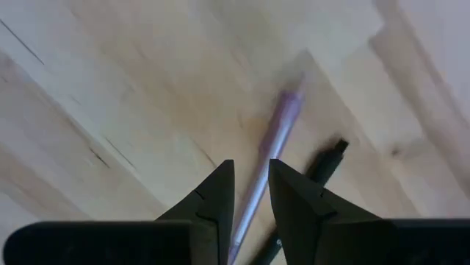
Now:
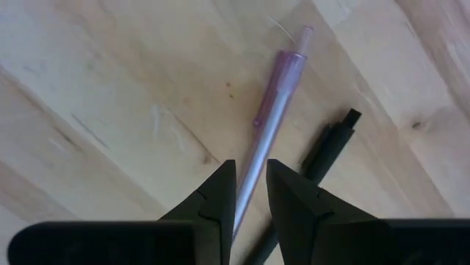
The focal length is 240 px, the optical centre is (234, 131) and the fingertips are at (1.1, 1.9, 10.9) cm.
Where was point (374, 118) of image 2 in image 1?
[360, 147]
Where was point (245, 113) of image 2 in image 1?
[253, 140]
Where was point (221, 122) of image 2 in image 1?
[232, 147]
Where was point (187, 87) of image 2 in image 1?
[205, 117]
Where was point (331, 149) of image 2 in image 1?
[324, 172]
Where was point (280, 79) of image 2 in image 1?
[282, 113]
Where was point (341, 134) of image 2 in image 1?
[332, 158]
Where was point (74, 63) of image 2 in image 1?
[111, 96]
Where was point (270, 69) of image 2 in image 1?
[275, 105]
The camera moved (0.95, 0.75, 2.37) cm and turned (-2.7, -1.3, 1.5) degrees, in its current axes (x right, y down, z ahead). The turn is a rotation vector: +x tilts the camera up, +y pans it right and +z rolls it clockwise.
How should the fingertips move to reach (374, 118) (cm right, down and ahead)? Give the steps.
Same point in image 1: (360, 147)
Lens distortion: small
Without the rotation = (360, 147) rotated by (2.7, 1.3, -1.5) degrees = (367, 132)
Parallax in y = 132 - 118 = 14 px
Pixels from centre = 132 - 131 = 1 px
Depth = (focal length * move down - pixels from centre * move ahead) / parallax = (240 * 0.75 - 1 * 2.37) / 14 = (180 - 2.37) / 14 = 177.63 / 14 = 12.7 cm
Right of the camera = (x - centre x) * depth / focal length = (374 - 234) * 12.7 / 240 = 7.4 cm
Down from the camera = (y - centre y) * depth / focal length = (118 - 131) * 12.7 / 240 = -0.7 cm
From the fingertips = (right, down, depth) - fingertips = (7.4, -0.7, 12.7) - (1.1, 1.9, 10.9) = (6.3, -2.6, 1.8) cm
Between the fingers? no
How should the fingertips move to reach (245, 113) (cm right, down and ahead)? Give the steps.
Same point in image 1: (253, 140)
Lens distortion: small
Without the rotation = (253, 140) rotated by (2.7, 1.3, -1.5) degrees = (259, 128)
Parallax in y = 128 - 113 = 15 px
Pixels from centre = 128 - 131 = -3 px
Depth = (focal length * move down - pixels from centre * move ahead) / parallax = (240 * 0.75 - (-3) * 2.37) / 15 = (180 - (-7.11)) / 15 = 187.11 / 15 = 12.5 cm
Right of the camera = (x - centre x) * depth / focal length = (245 - 234) * 12.5 / 240 = 0.6 cm
Down from the camera = (y - centre y) * depth / focal length = (113 - 131) * 12.5 / 240 = -0.9 cm
From the fingertips = (right, down, depth) - fingertips = (0.6, -0.9, 12.5) - (1.1, 1.9, 10.9) = (-0.5, -2.8, 1.6) cm
Between the fingers? no
